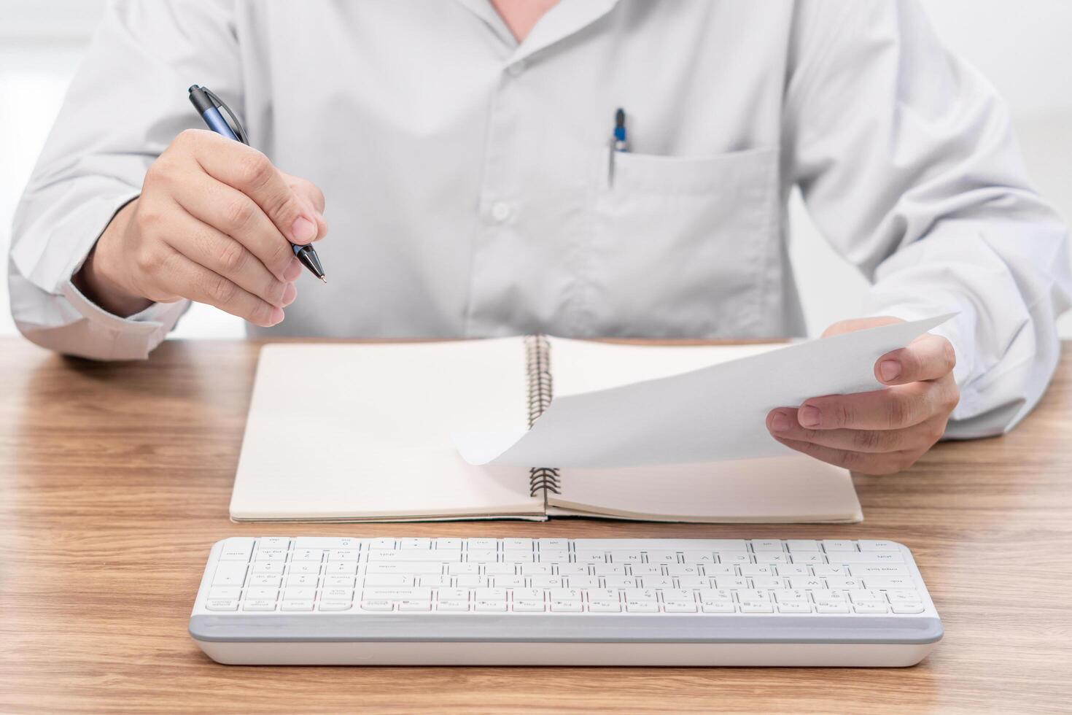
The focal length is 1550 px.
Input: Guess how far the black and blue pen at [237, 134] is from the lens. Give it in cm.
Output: about 90.5 cm
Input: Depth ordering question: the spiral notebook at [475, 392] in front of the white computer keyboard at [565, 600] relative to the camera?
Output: no
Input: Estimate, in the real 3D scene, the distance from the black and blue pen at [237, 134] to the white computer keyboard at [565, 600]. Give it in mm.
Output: about 339 mm
